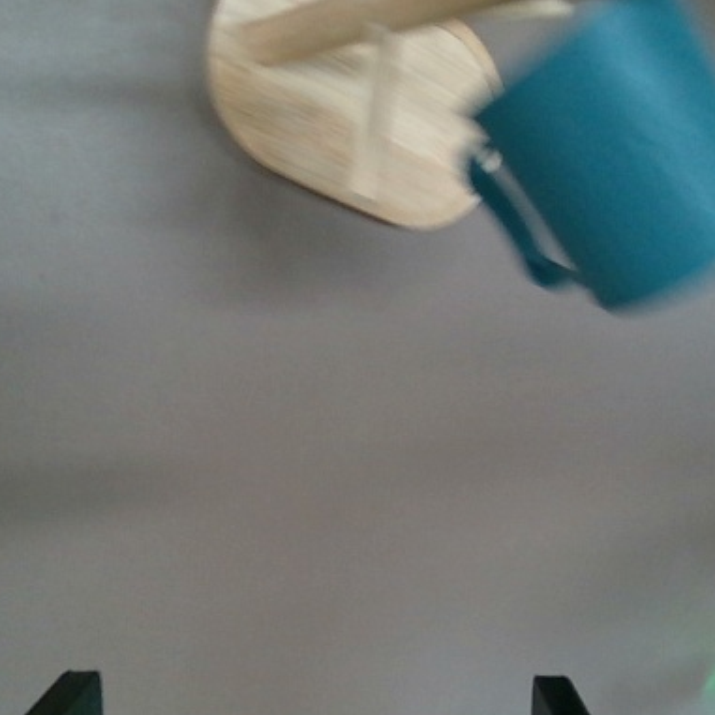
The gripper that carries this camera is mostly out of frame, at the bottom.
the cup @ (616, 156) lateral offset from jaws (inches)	3.6 right
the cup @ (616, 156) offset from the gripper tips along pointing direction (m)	0.087
